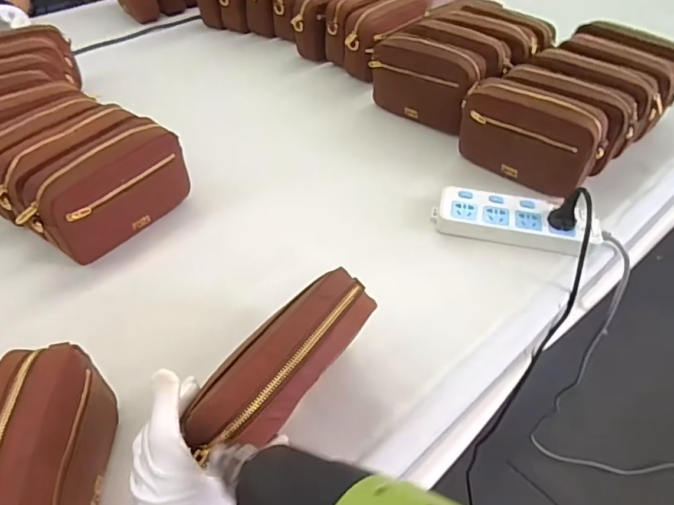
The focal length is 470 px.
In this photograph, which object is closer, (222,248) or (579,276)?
(579,276)

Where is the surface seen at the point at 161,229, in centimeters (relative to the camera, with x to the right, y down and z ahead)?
(-24.1, -3.1, 64.5)

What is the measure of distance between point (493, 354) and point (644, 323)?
1.10 m

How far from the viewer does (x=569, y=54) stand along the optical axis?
2.384ft

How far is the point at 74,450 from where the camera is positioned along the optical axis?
1.198 feet

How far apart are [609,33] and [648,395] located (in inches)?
39.42

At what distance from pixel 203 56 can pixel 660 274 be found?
1.38 m

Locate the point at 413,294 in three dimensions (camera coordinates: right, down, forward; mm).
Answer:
(93, 51, 572)

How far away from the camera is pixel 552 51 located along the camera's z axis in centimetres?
73.9

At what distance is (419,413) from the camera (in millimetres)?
471

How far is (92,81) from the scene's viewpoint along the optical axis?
89.3 cm

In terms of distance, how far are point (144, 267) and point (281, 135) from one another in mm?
314

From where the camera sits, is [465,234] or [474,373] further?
[465,234]

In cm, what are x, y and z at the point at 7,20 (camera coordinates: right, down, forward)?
(-72.8, -51.3, 103.9)

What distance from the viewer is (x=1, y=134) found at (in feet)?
1.91

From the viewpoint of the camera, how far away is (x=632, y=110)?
61.8cm

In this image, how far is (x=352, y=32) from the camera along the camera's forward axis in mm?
853

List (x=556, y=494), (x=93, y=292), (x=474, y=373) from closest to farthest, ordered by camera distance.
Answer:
(x=474, y=373)
(x=93, y=292)
(x=556, y=494)

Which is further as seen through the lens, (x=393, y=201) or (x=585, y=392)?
(x=585, y=392)

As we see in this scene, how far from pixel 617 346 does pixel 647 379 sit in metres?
0.11

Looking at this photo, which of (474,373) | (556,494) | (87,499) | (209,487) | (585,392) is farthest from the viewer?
(585,392)

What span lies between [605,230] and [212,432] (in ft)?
1.80

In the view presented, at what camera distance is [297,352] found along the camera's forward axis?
37.1 centimetres
